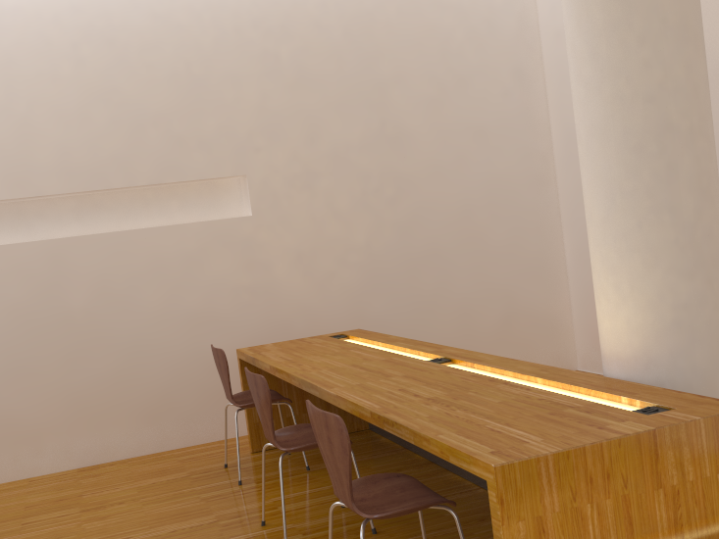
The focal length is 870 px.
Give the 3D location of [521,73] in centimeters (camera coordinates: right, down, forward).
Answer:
(114, -138, 615)

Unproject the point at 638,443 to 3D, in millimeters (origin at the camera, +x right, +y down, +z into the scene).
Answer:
(685, 428, 2138)

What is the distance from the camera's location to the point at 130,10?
17.4ft

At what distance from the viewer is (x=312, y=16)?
566 centimetres

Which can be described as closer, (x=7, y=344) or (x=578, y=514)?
(x=578, y=514)

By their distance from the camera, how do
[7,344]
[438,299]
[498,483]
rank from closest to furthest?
[498,483] < [7,344] < [438,299]

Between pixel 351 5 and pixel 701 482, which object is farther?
pixel 351 5

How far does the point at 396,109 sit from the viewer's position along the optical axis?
19.2 feet

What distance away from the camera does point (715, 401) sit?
2.35 metres

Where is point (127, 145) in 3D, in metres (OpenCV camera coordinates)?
(-1.41, -0.75, 5.29)

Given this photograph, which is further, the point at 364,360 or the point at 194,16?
the point at 194,16

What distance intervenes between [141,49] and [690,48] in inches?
141

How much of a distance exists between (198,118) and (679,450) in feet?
13.0

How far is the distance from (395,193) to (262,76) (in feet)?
3.80

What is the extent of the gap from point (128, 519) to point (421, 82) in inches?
135

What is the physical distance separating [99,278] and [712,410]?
12.7 feet

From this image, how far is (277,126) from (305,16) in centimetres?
75

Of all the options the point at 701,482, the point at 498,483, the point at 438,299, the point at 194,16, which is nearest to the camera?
the point at 498,483

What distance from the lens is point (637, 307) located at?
276 centimetres

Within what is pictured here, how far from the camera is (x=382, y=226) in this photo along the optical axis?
582cm

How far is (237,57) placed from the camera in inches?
217

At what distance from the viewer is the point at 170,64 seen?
5372 mm

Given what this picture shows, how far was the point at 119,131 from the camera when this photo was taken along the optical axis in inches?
207
